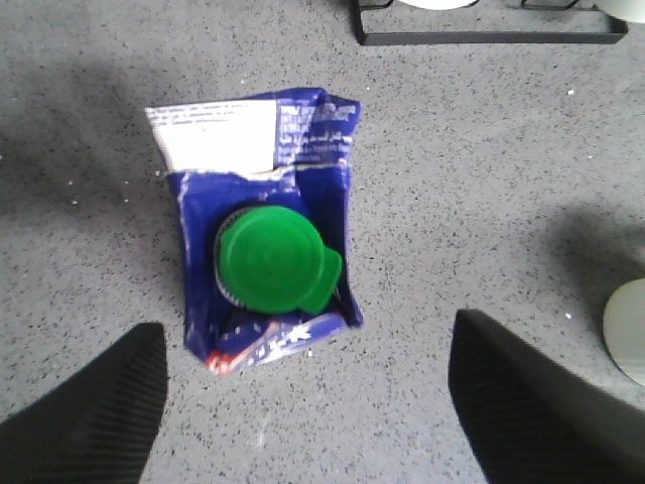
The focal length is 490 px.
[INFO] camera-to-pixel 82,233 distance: 33.4 cm.
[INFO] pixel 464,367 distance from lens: 10.4 cm.
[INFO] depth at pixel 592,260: 38.5 cm.
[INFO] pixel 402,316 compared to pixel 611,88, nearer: Pixel 402,316.
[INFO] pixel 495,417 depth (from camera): 9.0 cm.
